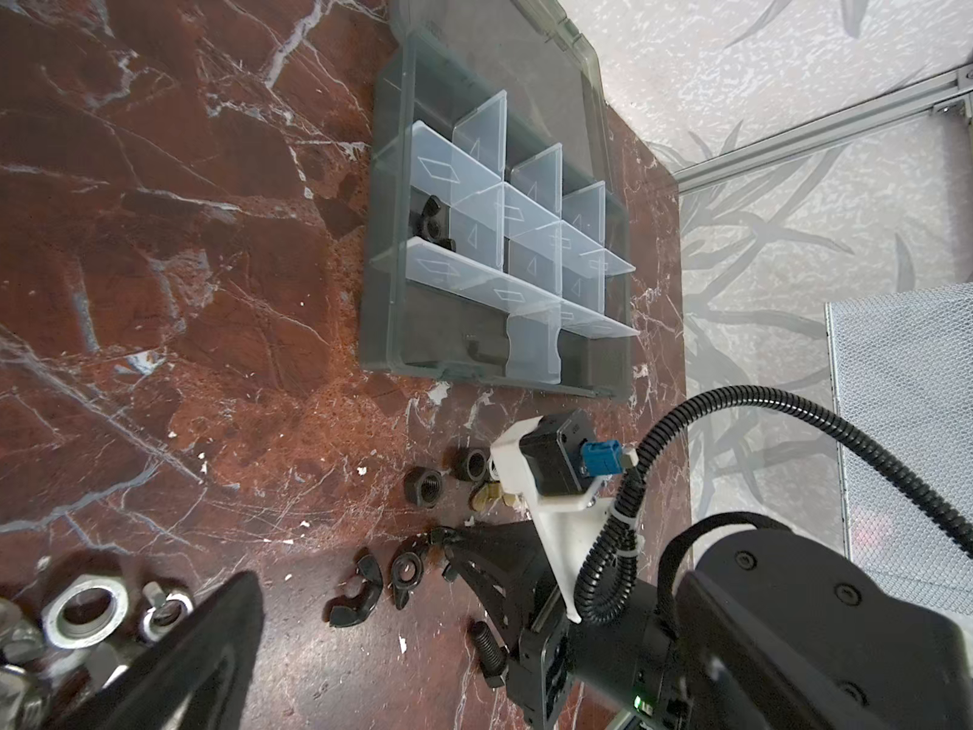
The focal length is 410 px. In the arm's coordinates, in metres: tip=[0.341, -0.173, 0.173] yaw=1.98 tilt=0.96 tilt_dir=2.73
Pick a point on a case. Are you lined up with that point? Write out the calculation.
Case: at (391, 303)
Going straight down, the gripper lands at: (234, 505)
Gap right in the picture ≈ 0.057 m
Gap up in the picture ≈ 0.098 m
Picture right, in the arm's axes = (cos(yaw), sin(yaw)) = (cos(1.98), sin(1.98)) = (-0.398, 0.917)
Picture up, in the arm's axes = (-sin(yaw), cos(yaw)) = (-0.917, -0.398)
Move = gap right × picture right + gap up × picture up = 0.057 × (-0.398, 0.917) + 0.098 × (-0.917, -0.398) = (-0.113, 0.013) m
Target = tip + move = (0.341, -0.173) + (-0.113, 0.013) = (0.228, -0.160) m
Length of the move = √((-0.113)² + 0.013²) = 0.114 m
Lined up (within 0.02 m)? 0.114 ≥ 0.02, so no
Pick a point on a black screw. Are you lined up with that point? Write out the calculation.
Black screw: at (485, 651)
Going straight down, the gripper lands at: (234, 505)
Gap right in the picture ≈ 0.173 m
Gap up in the picture ≈ -0.122 m
Picture right, in the arm's axes = (cos(yaw), sin(yaw)) = (cos(1.98), sin(1.98)) = (-0.398, 0.917)
Picture up, in the arm's axes = (-sin(yaw), cos(yaw)) = (-0.917, -0.398)
Move = gap right × picture right + gap up × picture up = 0.173 × (-0.398, 0.917) + (-0.122) × (-0.917, -0.398) = (0.043, 0.207) m
Target = tip + move = (0.341, -0.173) + (0.043, 0.207) = (0.384, 0.034) m
Length of the move = √(0.043² + 0.207²) = 0.211 m
Lined up (within 0.02 m)? 0.211 ≥ 0.02, so no
